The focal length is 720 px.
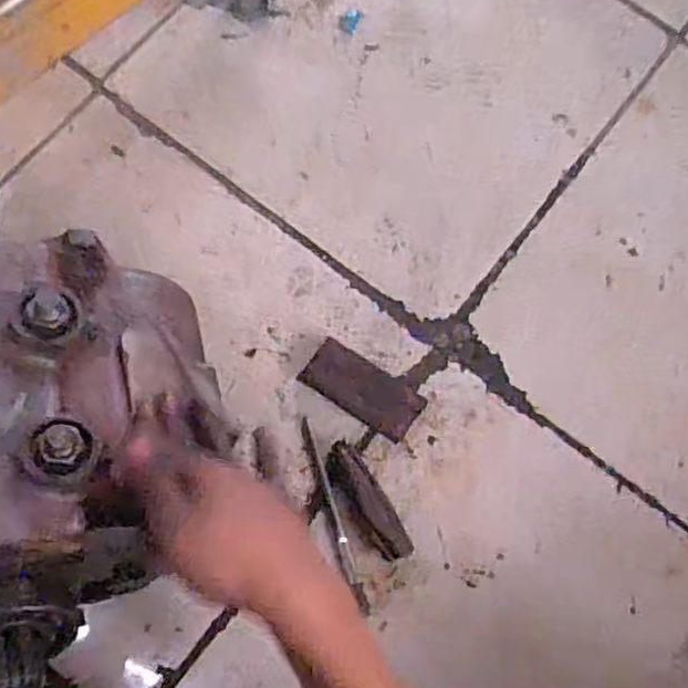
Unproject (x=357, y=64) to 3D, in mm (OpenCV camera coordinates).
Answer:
(14, -266, 706)

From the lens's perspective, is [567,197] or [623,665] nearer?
[623,665]

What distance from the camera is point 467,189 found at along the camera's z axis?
665 mm

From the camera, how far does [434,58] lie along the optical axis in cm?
71.1

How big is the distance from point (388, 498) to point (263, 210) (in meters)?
0.28

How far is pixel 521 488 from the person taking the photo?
1.925 ft

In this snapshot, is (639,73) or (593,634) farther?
(639,73)

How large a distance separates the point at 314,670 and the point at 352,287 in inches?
14.53

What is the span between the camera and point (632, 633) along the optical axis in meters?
0.56

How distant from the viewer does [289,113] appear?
2.271 feet

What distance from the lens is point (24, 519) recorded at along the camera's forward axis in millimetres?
379

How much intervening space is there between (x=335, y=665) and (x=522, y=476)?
301 mm

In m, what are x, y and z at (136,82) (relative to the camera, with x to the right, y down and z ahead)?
(-0.195, -0.245, 0.698)

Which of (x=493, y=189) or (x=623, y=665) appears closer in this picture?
(x=623, y=665)

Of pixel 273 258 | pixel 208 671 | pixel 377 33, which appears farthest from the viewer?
pixel 377 33

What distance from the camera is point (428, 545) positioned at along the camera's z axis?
0.58 m

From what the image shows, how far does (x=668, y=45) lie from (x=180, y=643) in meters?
0.71

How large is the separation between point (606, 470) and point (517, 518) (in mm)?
91

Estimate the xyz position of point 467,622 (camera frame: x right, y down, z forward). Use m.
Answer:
(0.099, 0.224, 0.562)

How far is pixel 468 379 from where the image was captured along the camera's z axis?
0.62 meters

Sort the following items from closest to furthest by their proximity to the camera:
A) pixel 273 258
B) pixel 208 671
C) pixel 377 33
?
pixel 208 671 < pixel 273 258 < pixel 377 33

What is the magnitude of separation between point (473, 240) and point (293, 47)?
0.858 feet

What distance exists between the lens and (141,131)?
68.6 centimetres
